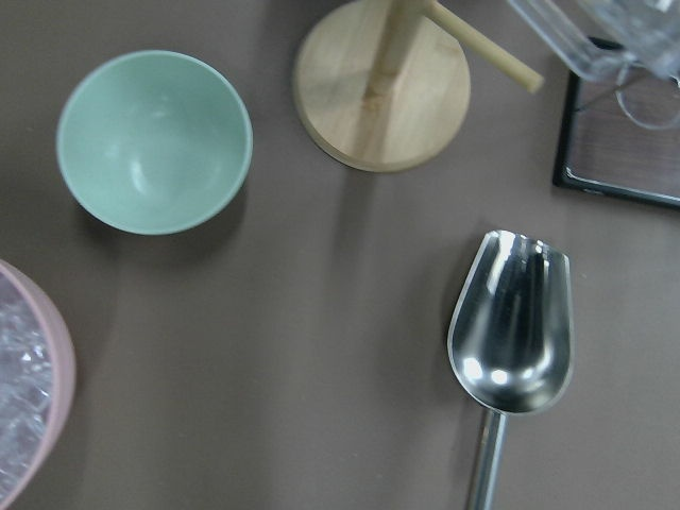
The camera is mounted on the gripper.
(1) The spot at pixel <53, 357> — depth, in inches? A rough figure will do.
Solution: It's 12 in away.
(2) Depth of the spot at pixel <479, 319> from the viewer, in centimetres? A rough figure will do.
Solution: Depth: 39 cm.
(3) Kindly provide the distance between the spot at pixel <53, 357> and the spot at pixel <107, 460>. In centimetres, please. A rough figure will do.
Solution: That's roughly 13 cm.
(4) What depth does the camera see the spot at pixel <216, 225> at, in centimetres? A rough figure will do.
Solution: Its depth is about 40 cm.
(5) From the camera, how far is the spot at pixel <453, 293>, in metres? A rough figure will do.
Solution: It's 0.41 m away.
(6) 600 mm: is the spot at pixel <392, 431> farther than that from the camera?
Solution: no
